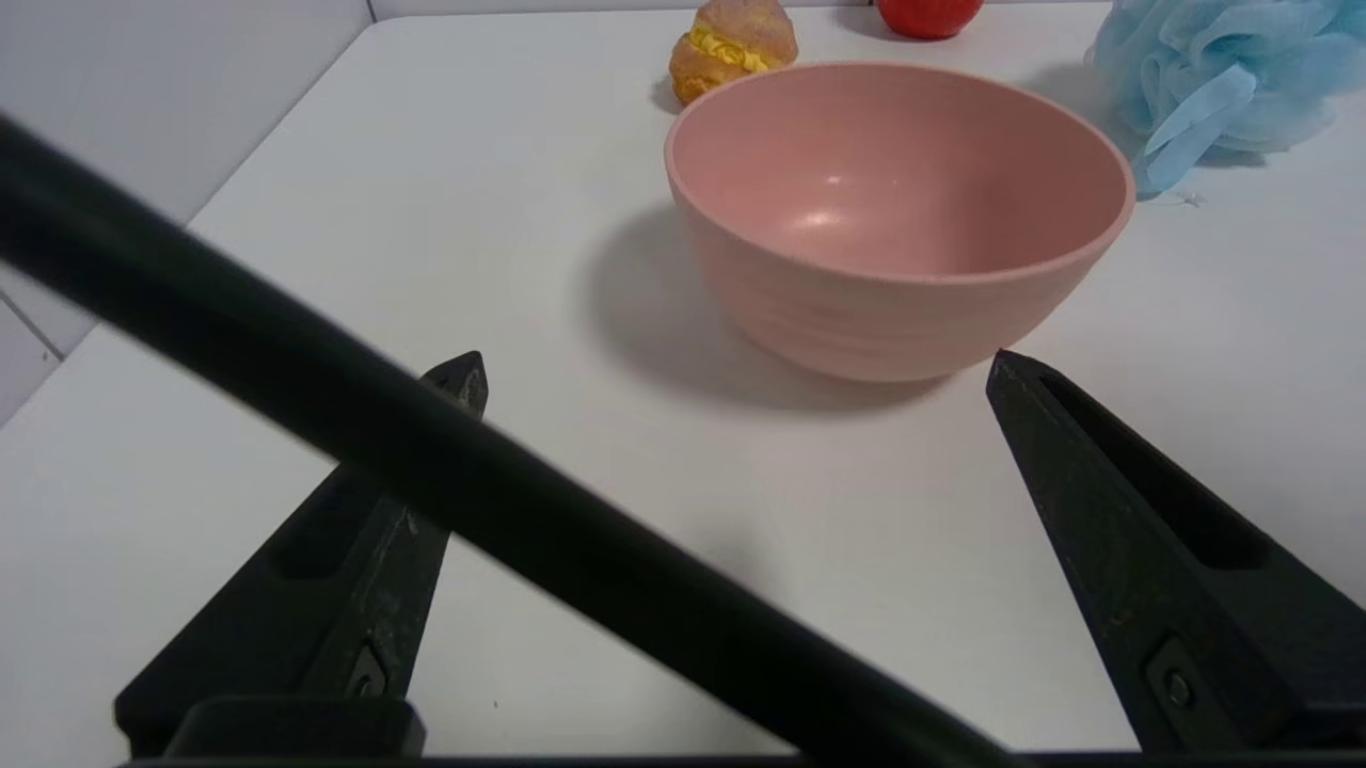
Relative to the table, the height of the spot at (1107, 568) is 102mm.
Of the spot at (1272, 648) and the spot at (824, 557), the spot at (1272, 648) is higher.
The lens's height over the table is 185mm.
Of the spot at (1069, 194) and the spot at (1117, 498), the spot at (1069, 194) is lower.
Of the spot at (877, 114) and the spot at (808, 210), the spot at (877, 114) is higher.
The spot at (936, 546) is 0mm above the table.
